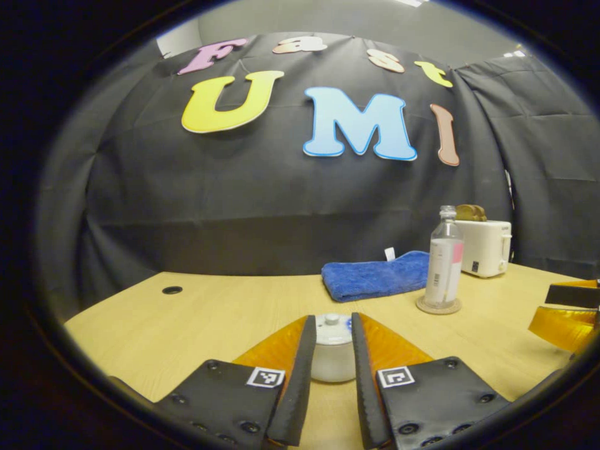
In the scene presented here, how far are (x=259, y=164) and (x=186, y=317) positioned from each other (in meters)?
0.475

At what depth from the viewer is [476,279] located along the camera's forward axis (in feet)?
1.179

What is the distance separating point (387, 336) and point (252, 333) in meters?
0.246

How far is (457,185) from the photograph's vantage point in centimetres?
53.7

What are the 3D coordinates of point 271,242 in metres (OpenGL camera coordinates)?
(-0.081, -0.057, -0.560)

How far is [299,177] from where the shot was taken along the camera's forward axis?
0.550m

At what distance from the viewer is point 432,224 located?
0.552 meters

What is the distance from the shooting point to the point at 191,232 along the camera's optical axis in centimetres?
55.1

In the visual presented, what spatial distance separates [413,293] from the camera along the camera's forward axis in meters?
0.364

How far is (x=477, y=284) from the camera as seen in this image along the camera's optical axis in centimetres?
32.8

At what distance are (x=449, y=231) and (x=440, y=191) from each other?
38.9cm

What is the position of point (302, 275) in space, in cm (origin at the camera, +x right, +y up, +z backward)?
(0.5, -16.7, -57.0)

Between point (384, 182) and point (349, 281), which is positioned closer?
point (349, 281)

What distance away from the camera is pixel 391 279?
40.5 cm

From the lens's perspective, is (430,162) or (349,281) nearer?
(349,281)

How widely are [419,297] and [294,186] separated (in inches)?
17.74

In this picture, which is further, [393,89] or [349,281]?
[393,89]

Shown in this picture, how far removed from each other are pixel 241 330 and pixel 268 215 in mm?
357

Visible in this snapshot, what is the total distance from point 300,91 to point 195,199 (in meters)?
0.524

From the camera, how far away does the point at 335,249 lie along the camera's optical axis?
56.3 cm

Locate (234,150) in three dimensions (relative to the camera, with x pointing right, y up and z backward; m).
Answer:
(-0.206, 0.253, -0.543)
